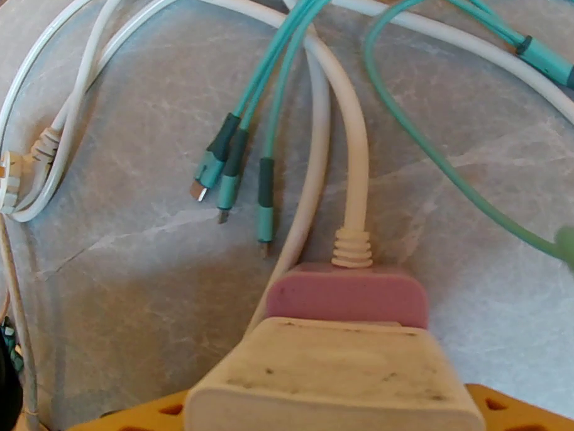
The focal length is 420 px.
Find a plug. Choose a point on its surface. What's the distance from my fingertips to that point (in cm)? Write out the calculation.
Where the fingertips would meet: pixel (328, 399), depth ≈ 9.0 cm
Plug: pixel (209, 171), depth ≈ 16.8 cm
Ahead = object depth - fingertip depth = 16.8 - 9.0 = 7.8 cm
Right of the fingertips ≈ -4.7 cm
Down from the fingertips ≈ -5.7 cm
Total distance = √(ahead² + right² + down²) = √(7.8² + (-4.7)² + (-5.7)²) = 10.7 cm
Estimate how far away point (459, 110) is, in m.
0.154
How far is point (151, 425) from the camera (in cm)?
6.7
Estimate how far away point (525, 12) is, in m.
0.151
